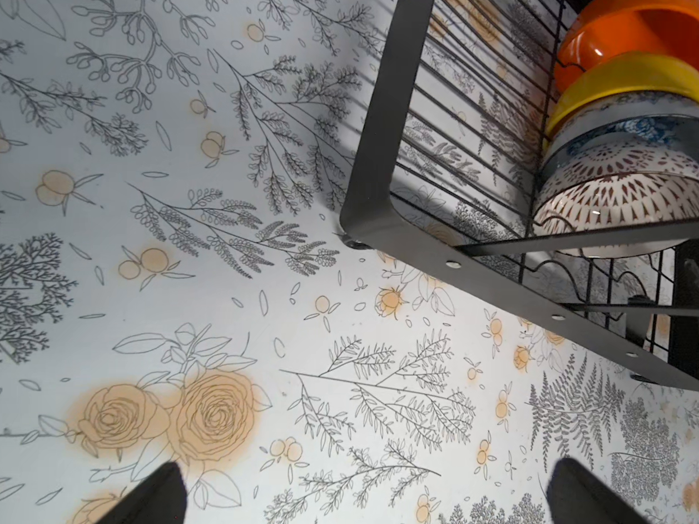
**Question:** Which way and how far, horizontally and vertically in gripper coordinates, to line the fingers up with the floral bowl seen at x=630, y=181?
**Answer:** Right: 16.9 centimetres / up: 2.5 centimetres

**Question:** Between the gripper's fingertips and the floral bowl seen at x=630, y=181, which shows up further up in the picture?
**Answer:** The floral bowl seen at x=630, y=181

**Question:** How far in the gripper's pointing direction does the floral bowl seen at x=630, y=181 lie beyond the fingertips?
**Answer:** 17.2 centimetres

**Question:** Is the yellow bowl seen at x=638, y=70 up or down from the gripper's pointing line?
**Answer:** Up

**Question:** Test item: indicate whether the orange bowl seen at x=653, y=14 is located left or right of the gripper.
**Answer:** Right

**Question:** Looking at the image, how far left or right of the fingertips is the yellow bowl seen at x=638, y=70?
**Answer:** Right: 18.2 centimetres

